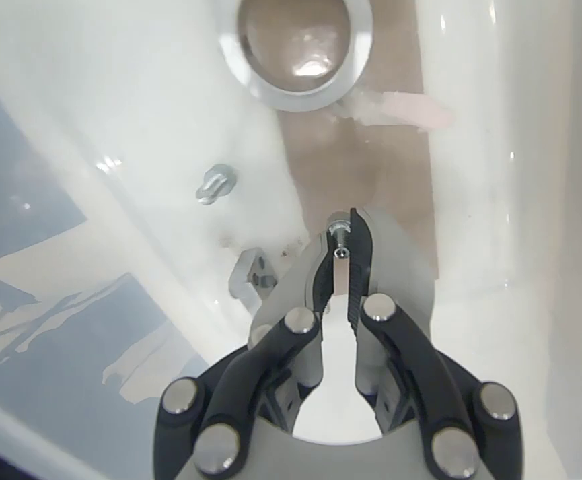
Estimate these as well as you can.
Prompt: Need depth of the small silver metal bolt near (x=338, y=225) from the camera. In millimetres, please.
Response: Approximately 122 millimetres.

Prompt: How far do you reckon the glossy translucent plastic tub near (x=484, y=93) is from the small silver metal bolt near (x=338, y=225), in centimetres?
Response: approx 7.7 centimetres

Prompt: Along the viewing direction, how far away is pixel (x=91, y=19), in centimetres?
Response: About 11.5 centimetres.

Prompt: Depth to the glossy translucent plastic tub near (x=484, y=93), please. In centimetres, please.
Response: It's roughly 11.5 centimetres from the lens.

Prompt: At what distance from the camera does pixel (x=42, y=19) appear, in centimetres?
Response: The camera is 11.6 centimetres from pixel (x=42, y=19).

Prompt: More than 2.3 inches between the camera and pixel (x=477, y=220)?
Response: yes

